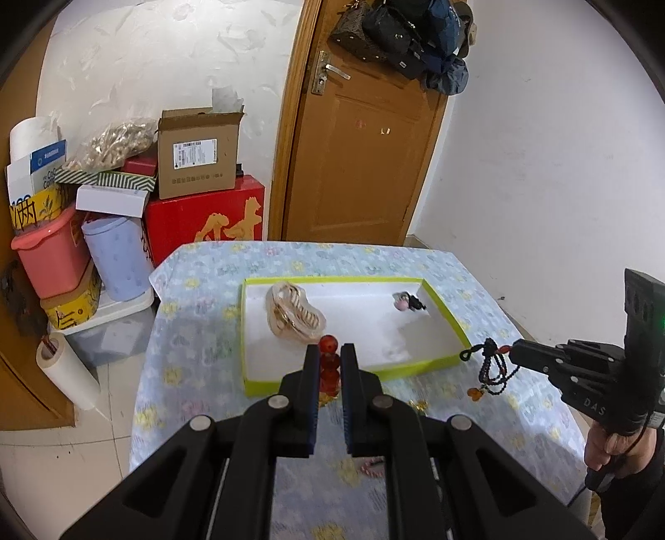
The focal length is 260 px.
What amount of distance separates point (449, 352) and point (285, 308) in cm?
23.2

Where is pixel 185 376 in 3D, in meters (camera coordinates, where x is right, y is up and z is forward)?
(-0.153, -0.097, 0.228)

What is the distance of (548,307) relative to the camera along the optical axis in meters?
0.93

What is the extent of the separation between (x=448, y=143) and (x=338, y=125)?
0.77 metres

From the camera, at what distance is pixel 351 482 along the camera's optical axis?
0.18 meters

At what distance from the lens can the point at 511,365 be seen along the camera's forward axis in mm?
318

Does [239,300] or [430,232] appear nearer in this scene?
[239,300]

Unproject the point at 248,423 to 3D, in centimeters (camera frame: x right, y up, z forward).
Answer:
(-2.2, -3.8, 6.0)

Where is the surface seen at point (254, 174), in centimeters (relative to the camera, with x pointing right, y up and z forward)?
(-28.5, 42.2, 88.0)

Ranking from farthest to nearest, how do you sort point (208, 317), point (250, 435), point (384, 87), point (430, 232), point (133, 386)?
1. point (430, 232)
2. point (384, 87)
3. point (133, 386)
4. point (208, 317)
5. point (250, 435)

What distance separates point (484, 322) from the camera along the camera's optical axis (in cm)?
39.0

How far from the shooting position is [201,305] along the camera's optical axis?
0.31m

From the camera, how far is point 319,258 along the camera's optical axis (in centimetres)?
44.5

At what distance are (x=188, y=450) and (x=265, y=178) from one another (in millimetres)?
1007

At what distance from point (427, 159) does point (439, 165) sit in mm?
120

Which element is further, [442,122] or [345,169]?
[442,122]

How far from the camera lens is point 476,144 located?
1.07m

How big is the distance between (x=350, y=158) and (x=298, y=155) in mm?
253

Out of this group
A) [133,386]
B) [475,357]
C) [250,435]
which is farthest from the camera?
[133,386]

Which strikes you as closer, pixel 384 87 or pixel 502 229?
pixel 384 87

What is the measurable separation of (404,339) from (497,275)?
3.886 feet

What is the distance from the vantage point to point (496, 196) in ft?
3.50

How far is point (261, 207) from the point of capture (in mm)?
817
